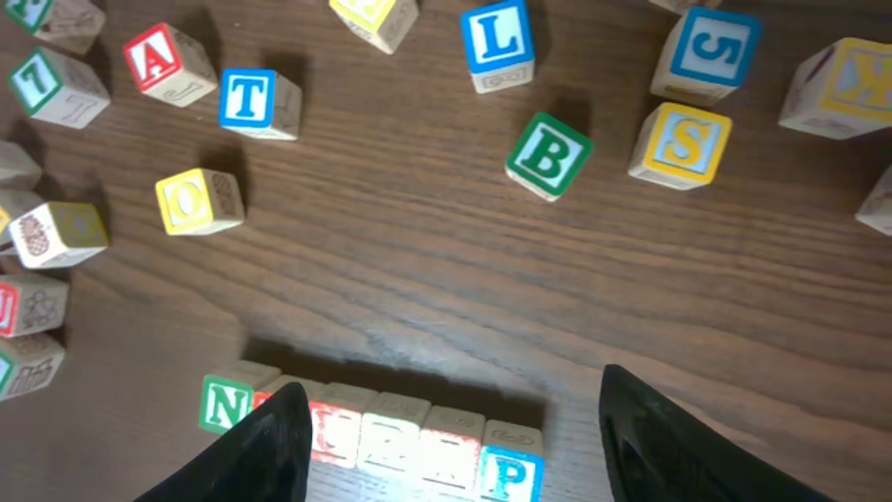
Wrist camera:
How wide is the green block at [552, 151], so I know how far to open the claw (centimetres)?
3.0 cm
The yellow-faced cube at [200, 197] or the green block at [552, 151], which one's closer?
the green block
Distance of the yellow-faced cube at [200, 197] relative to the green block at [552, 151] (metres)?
0.182 m
